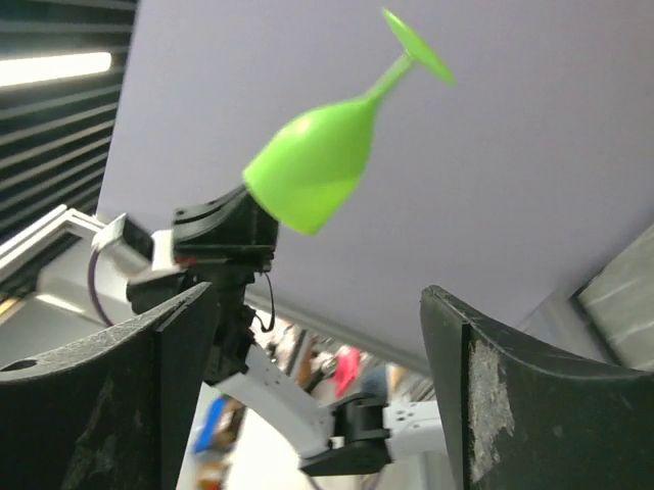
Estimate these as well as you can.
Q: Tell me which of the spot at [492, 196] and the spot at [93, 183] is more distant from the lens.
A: spot at [93, 183]
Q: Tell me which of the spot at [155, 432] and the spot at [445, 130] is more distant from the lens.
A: spot at [445, 130]
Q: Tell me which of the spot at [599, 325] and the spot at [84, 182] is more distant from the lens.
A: spot at [84, 182]
